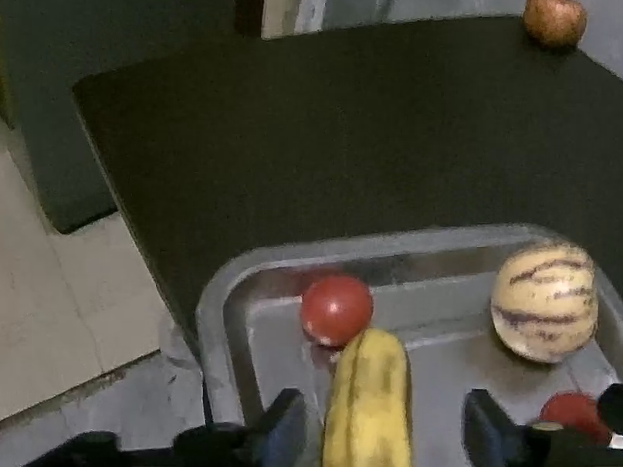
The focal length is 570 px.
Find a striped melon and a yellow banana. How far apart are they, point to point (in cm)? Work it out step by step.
Striped melon: pixel (541, 302), depth ≈ 23.0 cm
Yellow banana: pixel (370, 446), depth ≈ 17.7 cm
Offset in the image plane ≈ 8.1 cm
Depth offset = 23.0 - 17.7 = 5.3 cm
Straight-line distance = √(offset in the image plane² + depth offset²) = √(8.1² + 5.3²) = 9.7 cm
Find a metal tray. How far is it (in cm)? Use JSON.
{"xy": [240, 285], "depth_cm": 23.9}
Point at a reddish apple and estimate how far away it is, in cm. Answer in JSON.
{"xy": [553, 15], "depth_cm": 49.4}
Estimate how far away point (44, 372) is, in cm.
93.7
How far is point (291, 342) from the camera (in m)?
0.241
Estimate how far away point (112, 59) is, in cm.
95.8
